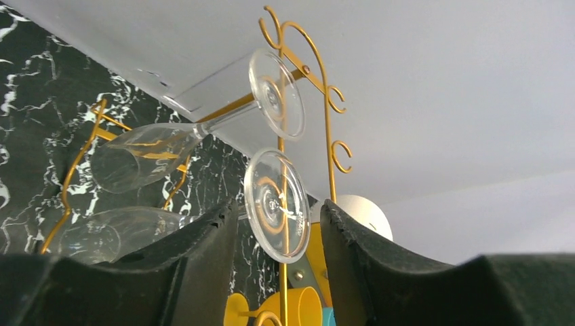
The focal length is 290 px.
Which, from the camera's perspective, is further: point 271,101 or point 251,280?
point 251,280

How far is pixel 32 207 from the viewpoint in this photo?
0.346m

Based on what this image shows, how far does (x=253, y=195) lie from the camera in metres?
0.160

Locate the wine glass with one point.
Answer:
[276, 204]

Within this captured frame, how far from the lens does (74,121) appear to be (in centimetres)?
41.0

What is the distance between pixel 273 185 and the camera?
0.180m

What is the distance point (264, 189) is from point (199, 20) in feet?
1.183

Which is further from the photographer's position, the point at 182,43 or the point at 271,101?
the point at 182,43

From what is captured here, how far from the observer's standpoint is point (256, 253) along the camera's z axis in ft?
2.191

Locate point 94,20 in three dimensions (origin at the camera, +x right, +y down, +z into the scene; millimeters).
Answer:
(-271, -211, 418)

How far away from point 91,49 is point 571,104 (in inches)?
35.16

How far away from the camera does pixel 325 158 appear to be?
0.779 metres

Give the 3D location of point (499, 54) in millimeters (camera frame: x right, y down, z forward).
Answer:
(363, -186, 484)

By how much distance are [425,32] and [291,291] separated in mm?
470

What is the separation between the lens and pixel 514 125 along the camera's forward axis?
650 millimetres

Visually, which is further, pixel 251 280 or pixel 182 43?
pixel 251 280

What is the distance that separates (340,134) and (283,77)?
0.482 m

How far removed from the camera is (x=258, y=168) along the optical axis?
16.7 cm
